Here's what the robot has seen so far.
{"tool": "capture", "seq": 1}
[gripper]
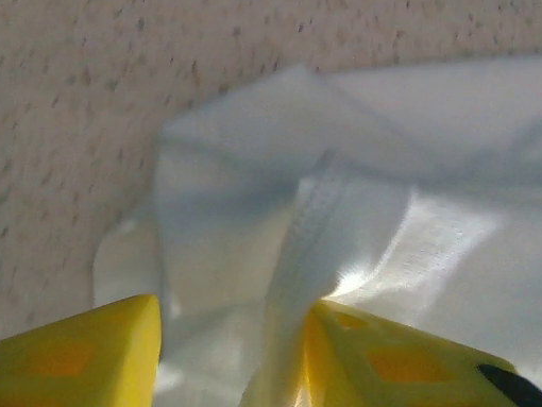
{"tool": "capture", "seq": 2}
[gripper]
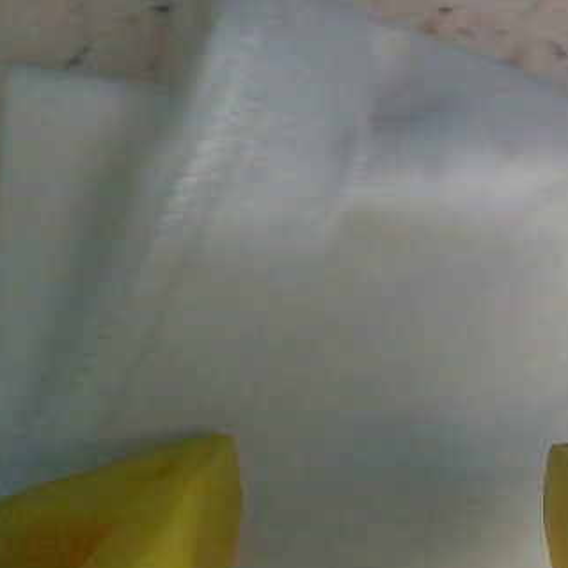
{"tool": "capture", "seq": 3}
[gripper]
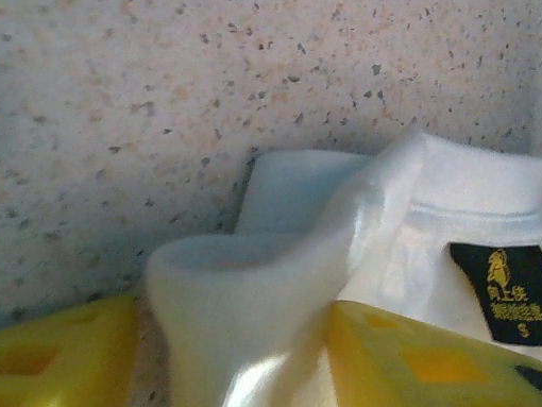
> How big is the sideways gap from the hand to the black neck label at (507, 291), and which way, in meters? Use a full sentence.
Centering the tool tip on the black neck label at (507, 291) calls for a sideways translation of 0.090 m right.
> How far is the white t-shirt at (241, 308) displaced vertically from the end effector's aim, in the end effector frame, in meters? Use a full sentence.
In tool coordinates, the vertical delta from the gripper's pointing axis to the white t-shirt at (241, 308) is 0.013 m up.
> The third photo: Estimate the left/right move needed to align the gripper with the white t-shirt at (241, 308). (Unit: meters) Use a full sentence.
I need to move sideways to line up with the white t-shirt at (241, 308), and the move is 0.002 m right.
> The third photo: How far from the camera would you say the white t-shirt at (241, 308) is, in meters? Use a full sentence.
In camera coordinates, the white t-shirt at (241, 308) has a depth of 0.080 m.
